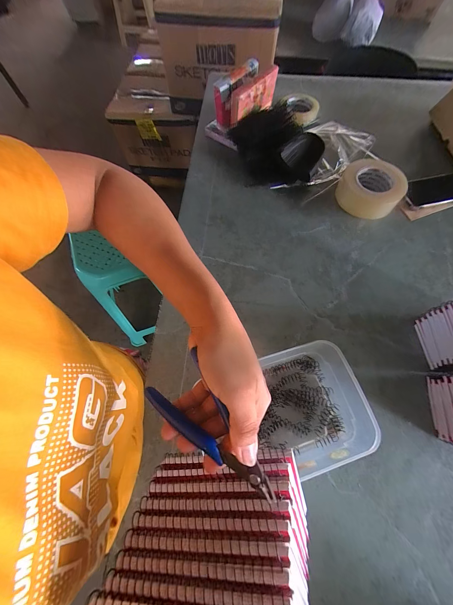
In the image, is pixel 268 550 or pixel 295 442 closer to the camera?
pixel 268 550

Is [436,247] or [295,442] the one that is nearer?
[295,442]

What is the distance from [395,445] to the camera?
0.38m

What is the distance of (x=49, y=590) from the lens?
16.1cm

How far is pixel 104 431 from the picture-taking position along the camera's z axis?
0.801 feet

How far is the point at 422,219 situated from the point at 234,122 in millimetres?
522

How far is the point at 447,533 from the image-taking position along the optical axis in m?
0.34

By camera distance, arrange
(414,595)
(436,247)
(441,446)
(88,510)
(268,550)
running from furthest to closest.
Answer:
(436,247) → (441,446) → (414,595) → (88,510) → (268,550)

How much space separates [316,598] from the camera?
31.3cm

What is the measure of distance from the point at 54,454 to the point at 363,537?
0.41 m

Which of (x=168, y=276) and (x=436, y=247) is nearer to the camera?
(x=168, y=276)

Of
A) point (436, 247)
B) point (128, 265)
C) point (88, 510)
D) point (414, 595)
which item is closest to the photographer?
point (88, 510)

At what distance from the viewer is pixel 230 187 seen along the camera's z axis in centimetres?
60.4

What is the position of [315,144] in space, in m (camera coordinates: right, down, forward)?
(0.218, -0.386, 0.595)

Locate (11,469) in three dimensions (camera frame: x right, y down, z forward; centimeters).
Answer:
(-13.5, 10.5, 15.3)

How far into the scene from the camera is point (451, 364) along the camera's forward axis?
386mm

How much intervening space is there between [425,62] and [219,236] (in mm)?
1575

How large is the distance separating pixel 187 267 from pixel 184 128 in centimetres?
162.7

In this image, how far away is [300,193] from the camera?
60.5cm

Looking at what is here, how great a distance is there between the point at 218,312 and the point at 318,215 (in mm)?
502

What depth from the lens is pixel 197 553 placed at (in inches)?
6.89

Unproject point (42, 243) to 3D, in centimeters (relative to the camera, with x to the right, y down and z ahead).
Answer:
(-16.0, -5.1, 21.3)
